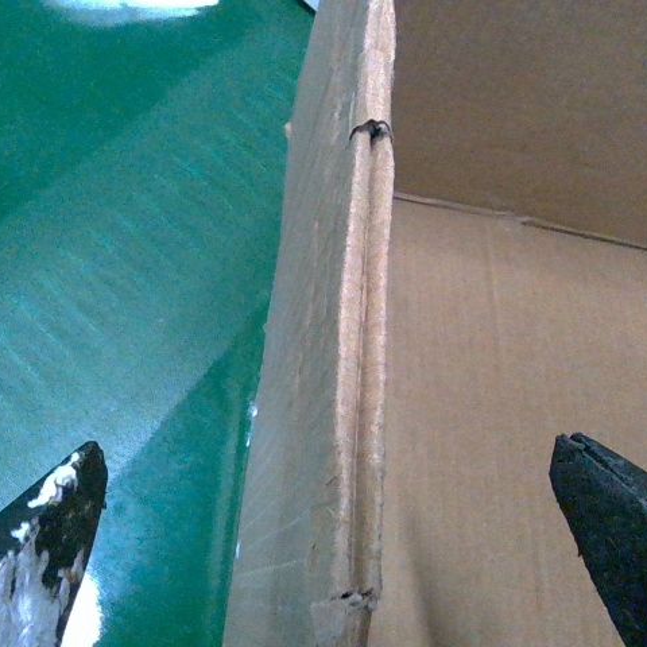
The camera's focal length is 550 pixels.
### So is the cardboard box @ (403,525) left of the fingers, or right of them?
The cardboard box @ (403,525)? right.

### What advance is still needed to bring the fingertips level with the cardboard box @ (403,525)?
111 mm ahead.

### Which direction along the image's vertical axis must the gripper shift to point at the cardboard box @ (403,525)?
Go down to aim at the cardboard box @ (403,525).

